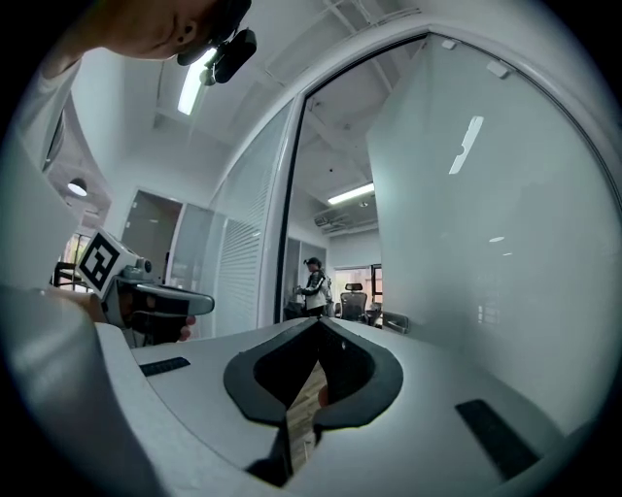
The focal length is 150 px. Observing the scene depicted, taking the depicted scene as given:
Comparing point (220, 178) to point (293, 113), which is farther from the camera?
point (220, 178)

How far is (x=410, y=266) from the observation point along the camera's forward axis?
526mm

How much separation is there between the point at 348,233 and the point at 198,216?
3.665m

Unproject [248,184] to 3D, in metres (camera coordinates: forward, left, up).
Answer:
(0.765, 0.378, 0.351)

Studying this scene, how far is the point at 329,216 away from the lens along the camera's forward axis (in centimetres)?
382.2

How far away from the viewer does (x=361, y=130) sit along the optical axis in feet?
5.852

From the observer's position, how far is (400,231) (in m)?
0.596

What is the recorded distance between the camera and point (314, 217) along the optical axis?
13.020ft

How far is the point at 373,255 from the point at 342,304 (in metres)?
1.845

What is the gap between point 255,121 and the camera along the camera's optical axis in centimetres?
128.0

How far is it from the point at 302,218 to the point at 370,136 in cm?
301.7

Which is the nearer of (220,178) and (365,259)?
(220,178)

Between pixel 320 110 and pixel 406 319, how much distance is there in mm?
2372

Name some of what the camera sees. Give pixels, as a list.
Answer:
- frosted glass door (485, 273)

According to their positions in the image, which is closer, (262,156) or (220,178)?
(262,156)

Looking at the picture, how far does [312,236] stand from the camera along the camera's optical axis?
4001 mm

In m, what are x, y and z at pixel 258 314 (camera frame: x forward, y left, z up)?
(0.408, 0.171, -0.209)

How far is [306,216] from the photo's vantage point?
388.7cm
